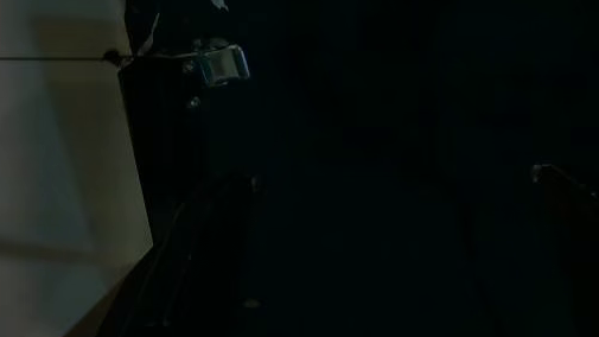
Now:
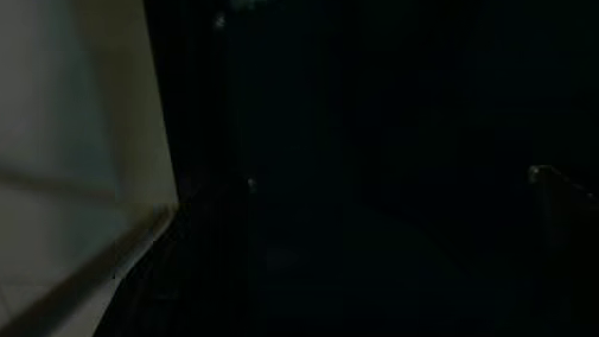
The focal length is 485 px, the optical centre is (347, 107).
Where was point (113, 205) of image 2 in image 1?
[90, 268]
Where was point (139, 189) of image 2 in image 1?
[116, 251]
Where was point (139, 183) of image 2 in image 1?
[116, 245]
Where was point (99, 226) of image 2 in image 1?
[75, 288]
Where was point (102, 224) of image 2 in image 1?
[79, 287]
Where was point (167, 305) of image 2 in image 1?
on the gripper
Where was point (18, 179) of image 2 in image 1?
out of view
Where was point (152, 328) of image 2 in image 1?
on the gripper
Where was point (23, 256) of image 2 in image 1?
out of view
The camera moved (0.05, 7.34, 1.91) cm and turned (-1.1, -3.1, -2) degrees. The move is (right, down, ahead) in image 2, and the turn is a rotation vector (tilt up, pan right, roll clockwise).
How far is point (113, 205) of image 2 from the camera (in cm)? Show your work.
Same point in image 1: (90, 268)
Lens distortion: small
Corrected for the turn = (90, 268) rotated by (1.1, 3.1, 2) degrees = (119, 245)
Shift in y = 245 - 205 = 40 px
Pixels from centre = 245 - 107 = 138 px
Depth = (focal length * move down - pixels from centre * move ahead) / shift = (485 * 7.34 - 138 * 1.91) / 40 = (3559.9 - 263.58) / 40 = 3296.32 / 40 = 82.4 cm
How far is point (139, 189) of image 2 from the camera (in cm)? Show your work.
Same point in image 1: (116, 251)
Lens distortion: small
Corrected for the turn = (116, 251) rotated by (1.1, 3.1, 2) degrees = (144, 230)
Shift in y = 230 - 189 = 41 px
Pixels from centre = 230 - 107 = 123 px
Depth = (focal length * move down - pixels from centre * move ahead) / shift = (485 * 7.34 - 123 * 1.91) / 41 = (3559.9 - 234.93) / 41 = 3324.97 / 41 = 81.1 cm
